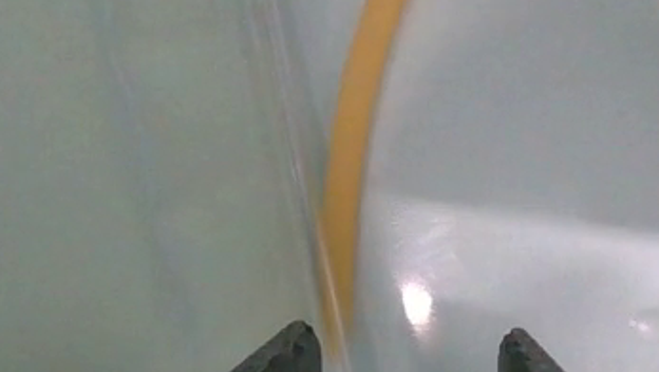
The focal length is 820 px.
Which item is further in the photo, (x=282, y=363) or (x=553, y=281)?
(x=553, y=281)

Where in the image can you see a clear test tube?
(293, 145)

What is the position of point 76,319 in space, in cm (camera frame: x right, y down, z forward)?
(-6.3, 3.4, 21.6)

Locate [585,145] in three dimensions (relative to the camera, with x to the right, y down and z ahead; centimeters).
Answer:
(5.3, -0.8, 16.5)

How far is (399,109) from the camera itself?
17.4 centimetres

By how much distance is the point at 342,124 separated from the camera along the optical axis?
177mm

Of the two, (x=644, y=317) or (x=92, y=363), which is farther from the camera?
(x=92, y=363)

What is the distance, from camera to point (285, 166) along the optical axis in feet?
0.60

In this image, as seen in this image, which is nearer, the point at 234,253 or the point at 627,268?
the point at 627,268

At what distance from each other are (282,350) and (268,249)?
0.214ft

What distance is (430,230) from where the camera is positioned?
0.593 feet

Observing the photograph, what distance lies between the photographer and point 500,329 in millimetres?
183

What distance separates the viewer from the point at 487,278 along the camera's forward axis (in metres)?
0.18

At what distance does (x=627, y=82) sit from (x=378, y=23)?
0.168 feet

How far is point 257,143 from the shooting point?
0.18 metres

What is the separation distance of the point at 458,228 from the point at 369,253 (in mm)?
22

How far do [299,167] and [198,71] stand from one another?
0.097ft

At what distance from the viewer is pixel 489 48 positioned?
0.17 m
